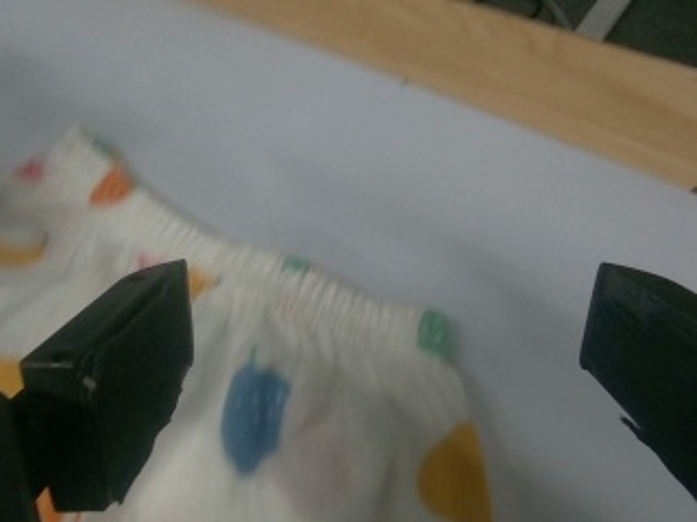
<question>How far is pixel 552,277 from me, looking through this camera? (in centimeters)</question>
<answer>16.6</answer>
<question>From where this photo was taken, how far away is pixel 647,135? (in centimeters)</question>
<answer>22.3</answer>
<question>Which object, pixel 480,68 or pixel 238,390, has more distance to the camera?</question>
<answer>pixel 480,68</answer>
<question>Does the gap between the lens and pixel 68,294 exceed 30 cm?</question>
<answer>Nope</answer>
<question>Distance of pixel 234,275 from the lens? (in centimeters)</question>
<answer>17.3</answer>
